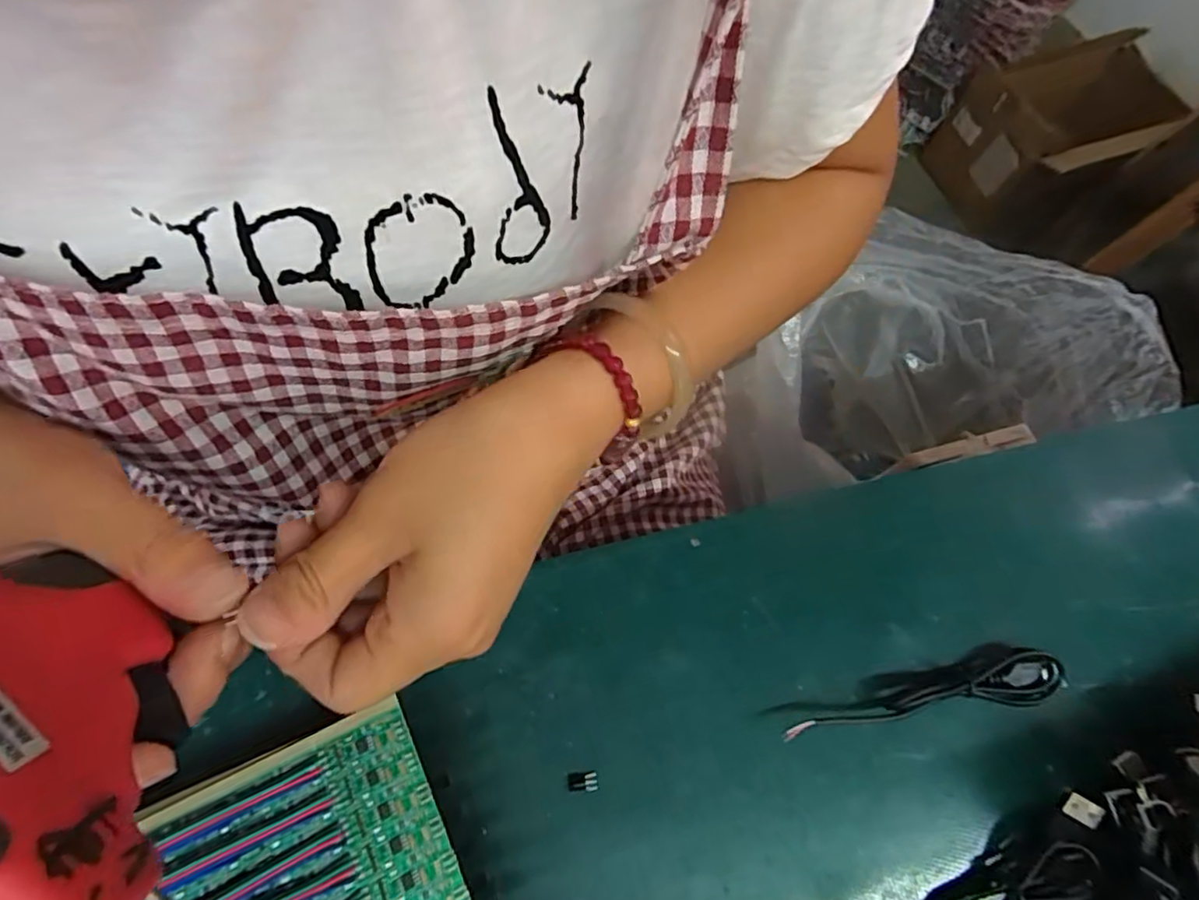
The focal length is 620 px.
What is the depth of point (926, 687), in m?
0.267
